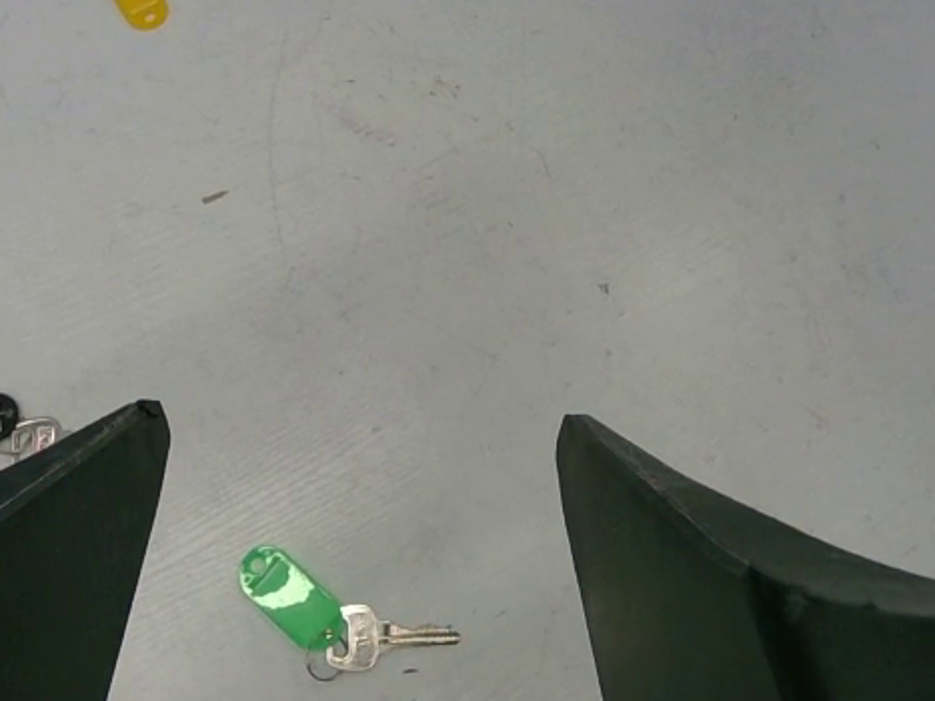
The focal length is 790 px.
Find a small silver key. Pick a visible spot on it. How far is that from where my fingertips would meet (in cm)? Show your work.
Where the fingertips would meet: pixel (357, 428), depth: about 14.9 cm
Small silver key: pixel (369, 637), depth: about 30.9 cm
Ahead = object depth - fingertip depth = 30.9 - 14.9 = 16.0 cm
Right of the fingertips: about -0.1 cm
Down from the fingertips: about 10.1 cm
Straight-line distance = sqrt(ahead^2 + right^2 + down^2) = sqrt(16.0^2 + (-0.1)^2 + 10.1^2) = 18.9 cm
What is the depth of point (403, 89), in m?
0.39
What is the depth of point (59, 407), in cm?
33.3
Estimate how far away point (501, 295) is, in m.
0.36
